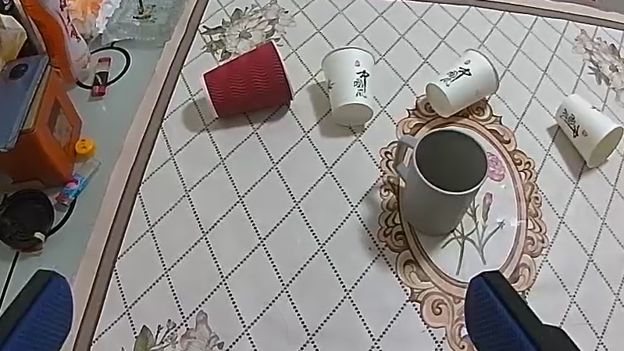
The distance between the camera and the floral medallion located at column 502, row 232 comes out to 51.5 centimeters.
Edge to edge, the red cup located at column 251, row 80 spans 10.3 centimeters.
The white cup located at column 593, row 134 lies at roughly 52.3 centimeters from the camera.
